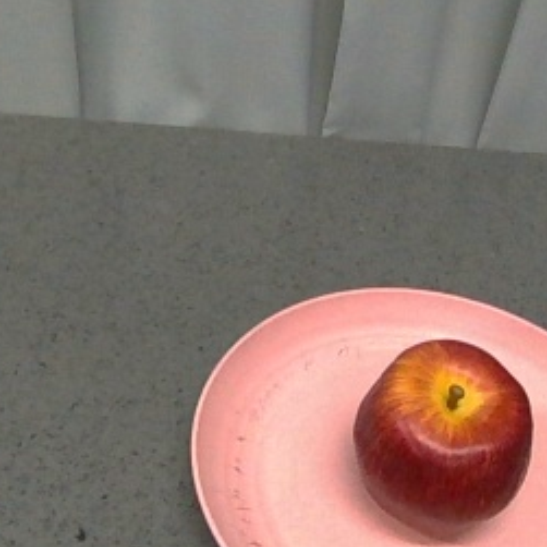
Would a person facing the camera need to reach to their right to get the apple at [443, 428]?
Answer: no
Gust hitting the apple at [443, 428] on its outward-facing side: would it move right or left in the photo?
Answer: left
